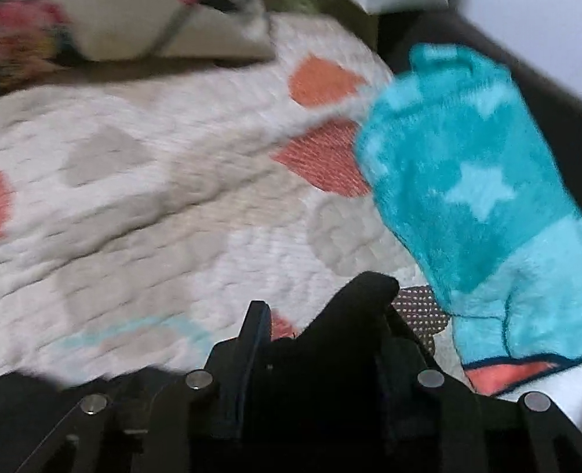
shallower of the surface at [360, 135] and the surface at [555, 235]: The surface at [555, 235]
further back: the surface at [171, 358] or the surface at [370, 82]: The surface at [370, 82]
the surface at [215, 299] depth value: 23.4 cm
